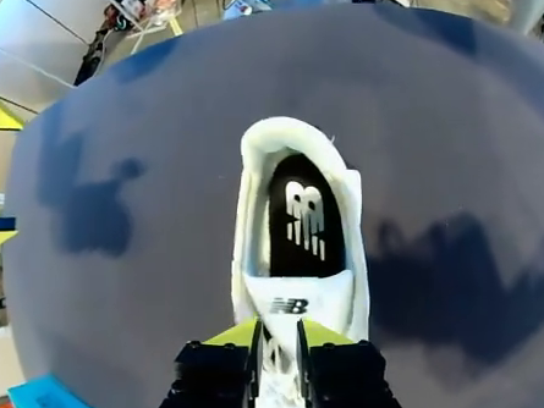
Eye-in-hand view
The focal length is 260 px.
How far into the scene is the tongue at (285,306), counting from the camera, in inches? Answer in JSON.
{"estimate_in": 4.5}
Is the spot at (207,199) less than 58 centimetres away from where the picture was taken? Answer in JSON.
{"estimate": true}
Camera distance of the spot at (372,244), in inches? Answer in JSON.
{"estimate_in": 8.5}
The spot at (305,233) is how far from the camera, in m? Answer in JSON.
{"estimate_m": 0.190}
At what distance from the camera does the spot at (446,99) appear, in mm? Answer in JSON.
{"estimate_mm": 214}
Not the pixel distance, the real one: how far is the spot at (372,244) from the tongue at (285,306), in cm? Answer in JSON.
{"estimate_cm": 13.2}
